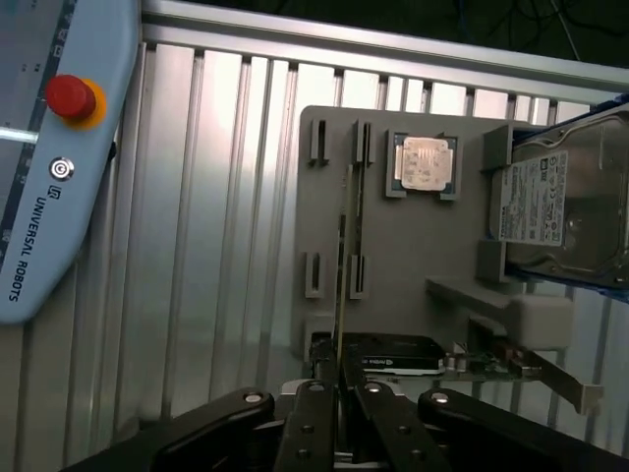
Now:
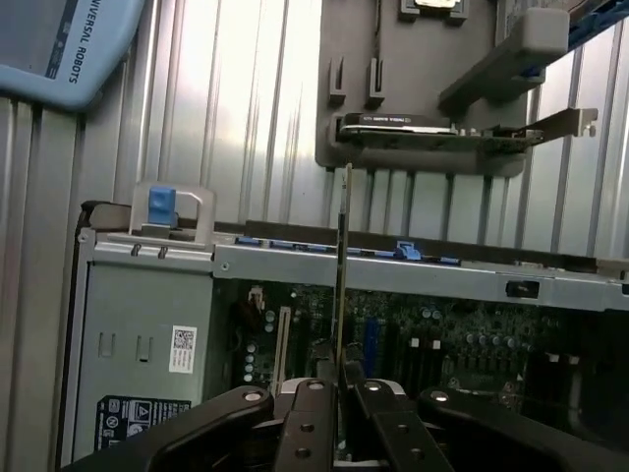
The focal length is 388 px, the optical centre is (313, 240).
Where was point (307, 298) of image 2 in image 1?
out of view
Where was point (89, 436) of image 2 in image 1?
out of view
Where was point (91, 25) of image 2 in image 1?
[33, 237]
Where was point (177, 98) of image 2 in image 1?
[136, 290]
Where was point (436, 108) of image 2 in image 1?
[423, 292]
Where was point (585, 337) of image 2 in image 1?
out of view
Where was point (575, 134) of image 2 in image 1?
[577, 407]
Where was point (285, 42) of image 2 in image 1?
[256, 225]
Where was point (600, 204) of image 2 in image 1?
[602, 385]
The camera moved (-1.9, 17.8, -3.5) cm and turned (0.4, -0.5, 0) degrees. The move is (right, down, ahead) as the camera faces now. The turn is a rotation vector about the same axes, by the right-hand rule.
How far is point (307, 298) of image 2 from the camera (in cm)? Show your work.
In image 1: out of view, so can't triangulate
Depth by eye ≈ 36.3 cm
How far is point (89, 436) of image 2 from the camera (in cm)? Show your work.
In image 1: out of view, so can't triangulate
Depth by eye ≈ 20.8 cm
